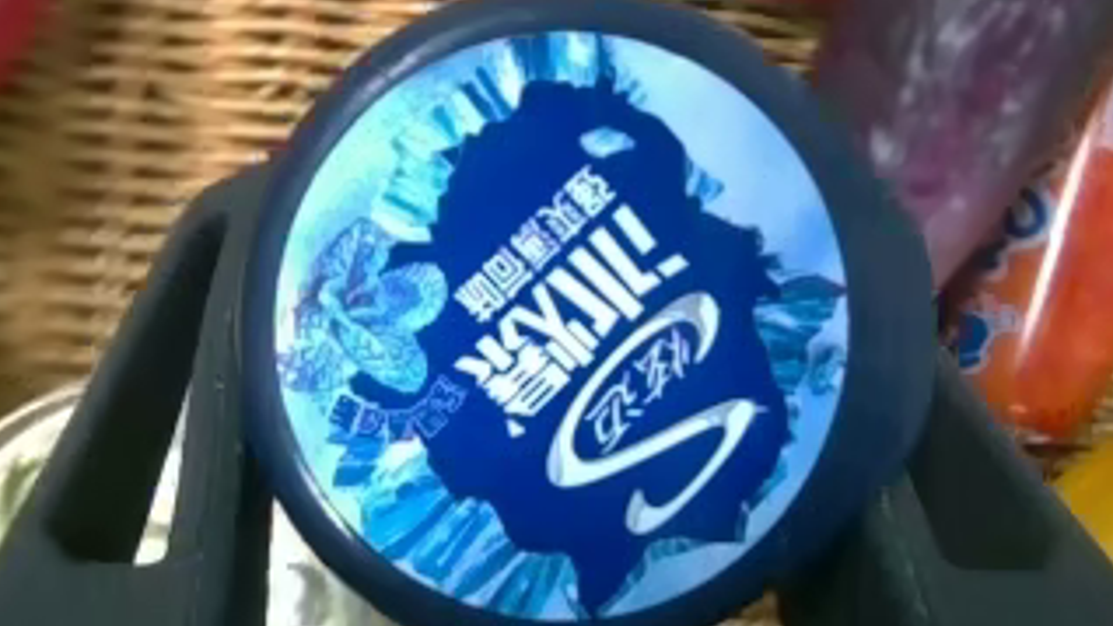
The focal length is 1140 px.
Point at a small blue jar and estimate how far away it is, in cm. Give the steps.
Position in the image: (586, 295)
Opposite edges: (330, 564), (808, 87)
Span in the image = sqrt((808 - 330)^2 + (564 - 87)^2) = 675 px
Physical span: about 5.4 cm
Distance = focal length * physical span / span in the image = 1140 * 5.4 / 675 = 9.1 cm
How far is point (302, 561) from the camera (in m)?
0.15
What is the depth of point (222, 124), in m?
0.21
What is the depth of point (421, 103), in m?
0.09
